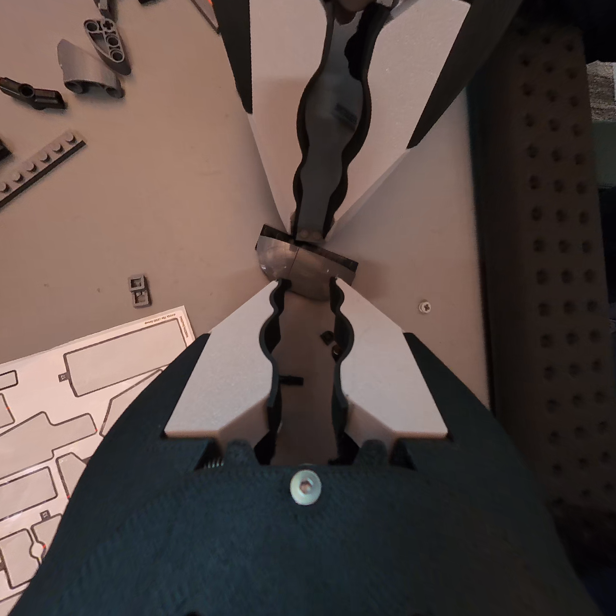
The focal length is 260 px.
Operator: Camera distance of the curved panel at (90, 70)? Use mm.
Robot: 133mm
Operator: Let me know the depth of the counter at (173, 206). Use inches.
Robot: 5.8in
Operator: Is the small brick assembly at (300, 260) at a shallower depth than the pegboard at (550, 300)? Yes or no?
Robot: yes
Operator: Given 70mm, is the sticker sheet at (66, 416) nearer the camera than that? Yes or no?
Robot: no
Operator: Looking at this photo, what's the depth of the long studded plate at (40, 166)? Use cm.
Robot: 13.2cm
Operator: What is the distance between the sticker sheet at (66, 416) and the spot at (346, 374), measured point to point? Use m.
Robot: 0.148m
